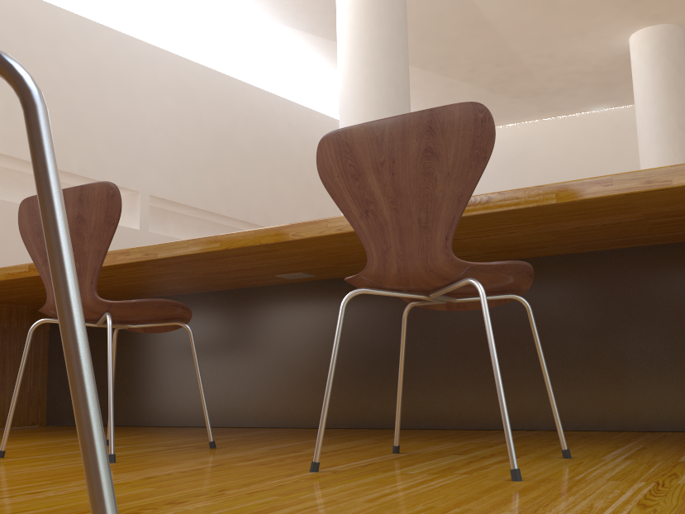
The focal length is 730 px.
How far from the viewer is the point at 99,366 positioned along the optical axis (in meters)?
3.36

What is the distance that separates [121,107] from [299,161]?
213 centimetres

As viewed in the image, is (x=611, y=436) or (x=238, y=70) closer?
(x=611, y=436)

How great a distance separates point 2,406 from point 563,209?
271cm

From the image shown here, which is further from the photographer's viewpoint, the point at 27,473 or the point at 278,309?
the point at 278,309

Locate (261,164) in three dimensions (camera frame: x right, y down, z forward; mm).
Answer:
(-685, -787, 6237)

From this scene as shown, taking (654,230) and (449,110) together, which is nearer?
(449,110)

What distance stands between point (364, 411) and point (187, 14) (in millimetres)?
4210

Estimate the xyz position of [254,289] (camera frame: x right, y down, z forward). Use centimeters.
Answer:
(-35, 13, 296)

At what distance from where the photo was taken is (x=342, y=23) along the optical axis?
435cm

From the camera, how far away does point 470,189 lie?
4.50ft

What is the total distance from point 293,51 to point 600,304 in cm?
483

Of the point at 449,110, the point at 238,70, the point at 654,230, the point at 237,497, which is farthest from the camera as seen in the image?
the point at 238,70

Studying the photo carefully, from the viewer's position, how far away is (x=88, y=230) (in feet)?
6.15

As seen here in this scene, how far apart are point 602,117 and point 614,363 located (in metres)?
6.25

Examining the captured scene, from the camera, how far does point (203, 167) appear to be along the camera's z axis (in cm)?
558

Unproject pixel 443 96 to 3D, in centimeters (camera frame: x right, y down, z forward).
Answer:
(104, -165, 754)

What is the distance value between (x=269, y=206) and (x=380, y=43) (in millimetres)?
2355

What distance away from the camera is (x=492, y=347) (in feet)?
4.29

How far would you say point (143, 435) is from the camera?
2.60 m

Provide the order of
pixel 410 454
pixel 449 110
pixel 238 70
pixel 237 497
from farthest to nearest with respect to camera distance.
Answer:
1. pixel 238 70
2. pixel 410 454
3. pixel 449 110
4. pixel 237 497

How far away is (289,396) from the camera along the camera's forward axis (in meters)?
2.81

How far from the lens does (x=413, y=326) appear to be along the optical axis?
102 inches
